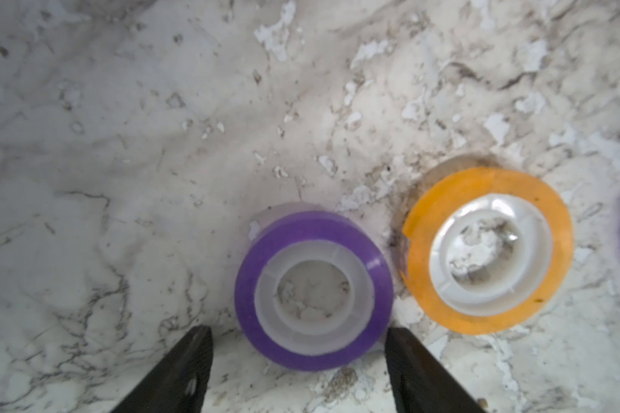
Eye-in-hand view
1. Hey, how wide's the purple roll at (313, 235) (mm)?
52 mm
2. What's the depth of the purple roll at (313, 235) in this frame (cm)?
8.2 cm
